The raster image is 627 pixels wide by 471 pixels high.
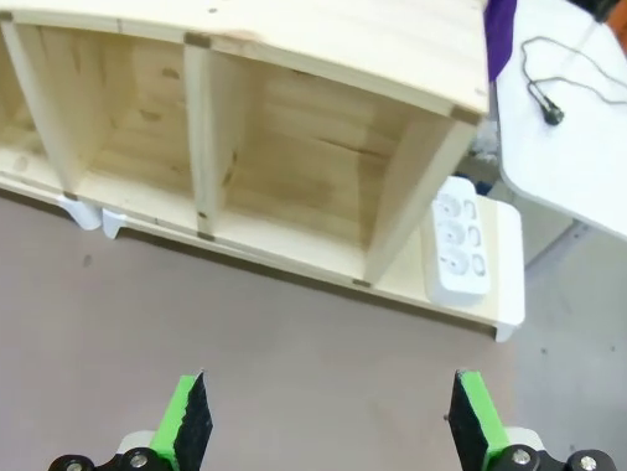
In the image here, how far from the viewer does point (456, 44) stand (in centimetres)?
31.9

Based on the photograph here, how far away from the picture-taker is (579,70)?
1074 mm

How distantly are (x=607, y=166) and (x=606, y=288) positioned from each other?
125.1cm

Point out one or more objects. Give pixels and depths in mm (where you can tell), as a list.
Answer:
- white table (615, 190): 822 mm
- power strip (461, 254): 525 mm
- cable (553, 109)

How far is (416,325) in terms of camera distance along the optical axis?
0.564m

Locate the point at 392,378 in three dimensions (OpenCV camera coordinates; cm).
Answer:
(9.6, 17.3, 52.1)

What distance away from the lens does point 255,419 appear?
18.51 inches

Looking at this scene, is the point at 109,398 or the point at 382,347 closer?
the point at 109,398

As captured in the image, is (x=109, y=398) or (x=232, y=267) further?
(x=232, y=267)

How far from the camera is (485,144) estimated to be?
1685mm

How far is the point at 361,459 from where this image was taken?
0.464 m

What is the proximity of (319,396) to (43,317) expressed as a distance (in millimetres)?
352

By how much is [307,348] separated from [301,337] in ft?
0.051

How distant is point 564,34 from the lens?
3.897 ft

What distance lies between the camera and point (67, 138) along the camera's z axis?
45.0 cm

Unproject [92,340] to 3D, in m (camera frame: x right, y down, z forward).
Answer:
(-0.264, 0.122, 0.480)

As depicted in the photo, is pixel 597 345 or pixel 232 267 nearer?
pixel 232 267

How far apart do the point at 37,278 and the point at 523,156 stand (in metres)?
0.848
